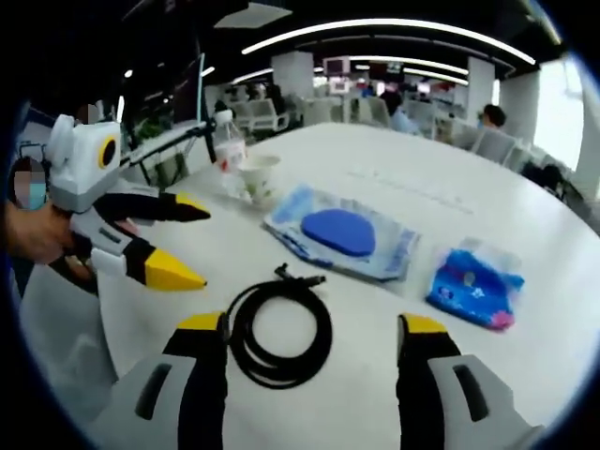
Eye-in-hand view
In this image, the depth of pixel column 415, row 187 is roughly 375 millimeters.
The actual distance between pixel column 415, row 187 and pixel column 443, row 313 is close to 287 millimeters.
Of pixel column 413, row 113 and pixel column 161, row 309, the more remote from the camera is pixel column 413, row 113.
